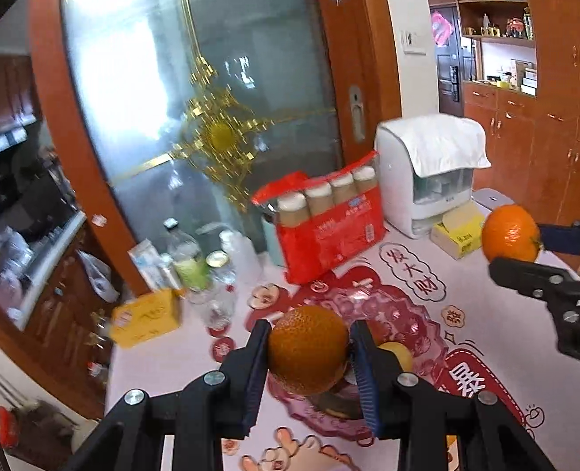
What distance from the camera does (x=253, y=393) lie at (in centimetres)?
7.1

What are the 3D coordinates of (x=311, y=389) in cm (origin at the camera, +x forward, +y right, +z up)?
(9.5, 0.8, -6.0)

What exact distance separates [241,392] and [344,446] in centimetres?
36.1

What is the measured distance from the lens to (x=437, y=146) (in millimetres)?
520

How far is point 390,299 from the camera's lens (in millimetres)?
446

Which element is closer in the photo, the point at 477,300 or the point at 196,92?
the point at 477,300

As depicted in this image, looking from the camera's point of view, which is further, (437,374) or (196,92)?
(196,92)

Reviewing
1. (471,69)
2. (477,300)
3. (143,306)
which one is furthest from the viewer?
(471,69)

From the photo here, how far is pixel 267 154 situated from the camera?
65.7 cm

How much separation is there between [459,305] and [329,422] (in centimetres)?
35.3

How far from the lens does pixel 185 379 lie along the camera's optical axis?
449mm

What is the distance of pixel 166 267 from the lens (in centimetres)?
60.3

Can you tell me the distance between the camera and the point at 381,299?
45.4 centimetres

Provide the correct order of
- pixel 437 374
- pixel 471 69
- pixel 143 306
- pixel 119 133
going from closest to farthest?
pixel 437 374 < pixel 119 133 < pixel 143 306 < pixel 471 69

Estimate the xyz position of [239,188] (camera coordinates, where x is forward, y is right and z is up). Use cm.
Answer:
(67.6, -12.9, 12.1)

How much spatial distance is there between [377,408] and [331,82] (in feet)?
2.314

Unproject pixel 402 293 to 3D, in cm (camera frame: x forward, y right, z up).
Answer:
(52.4, 23.5, -11.8)

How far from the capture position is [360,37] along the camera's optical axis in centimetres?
53.9

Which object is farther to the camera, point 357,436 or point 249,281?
point 249,281

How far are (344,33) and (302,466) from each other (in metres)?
0.878

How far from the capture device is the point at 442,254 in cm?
59.0

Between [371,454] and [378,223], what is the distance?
0.515 metres

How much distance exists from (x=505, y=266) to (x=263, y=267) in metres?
0.609
